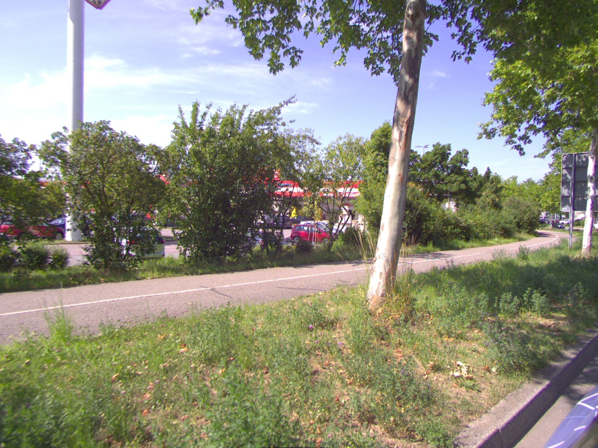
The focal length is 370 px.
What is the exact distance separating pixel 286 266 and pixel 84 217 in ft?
19.1

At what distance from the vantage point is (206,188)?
1145 cm

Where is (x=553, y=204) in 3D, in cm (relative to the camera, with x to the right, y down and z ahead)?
(4347, -322, 6433)

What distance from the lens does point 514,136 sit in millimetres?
18375

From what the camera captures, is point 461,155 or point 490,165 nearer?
point 461,155

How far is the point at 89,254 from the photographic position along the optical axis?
9669 mm

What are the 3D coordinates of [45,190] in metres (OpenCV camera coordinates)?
(-5.66, -0.71, 8.17)

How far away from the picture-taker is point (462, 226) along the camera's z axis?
77.7ft

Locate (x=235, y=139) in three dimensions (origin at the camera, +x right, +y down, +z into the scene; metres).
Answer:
(-1.92, -2.46, 11.12)

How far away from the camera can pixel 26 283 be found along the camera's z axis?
7.38 m

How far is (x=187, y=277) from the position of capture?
905cm

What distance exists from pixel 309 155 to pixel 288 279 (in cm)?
597

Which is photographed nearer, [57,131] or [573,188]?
[57,131]

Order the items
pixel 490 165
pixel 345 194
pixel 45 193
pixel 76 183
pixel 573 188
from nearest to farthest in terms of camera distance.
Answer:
pixel 76 183 → pixel 45 193 → pixel 345 194 → pixel 573 188 → pixel 490 165

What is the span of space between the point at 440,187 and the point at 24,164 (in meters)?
31.4

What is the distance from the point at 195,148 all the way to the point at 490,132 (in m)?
14.3

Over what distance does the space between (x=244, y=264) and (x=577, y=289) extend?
7.73 meters

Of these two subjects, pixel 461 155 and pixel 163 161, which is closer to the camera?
pixel 163 161

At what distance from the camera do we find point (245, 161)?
11.6 metres

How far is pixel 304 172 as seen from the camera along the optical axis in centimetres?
1553

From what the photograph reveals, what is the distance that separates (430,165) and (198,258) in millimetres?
29543

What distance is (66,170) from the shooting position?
867 centimetres

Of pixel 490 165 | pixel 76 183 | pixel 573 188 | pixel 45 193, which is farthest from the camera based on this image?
pixel 490 165
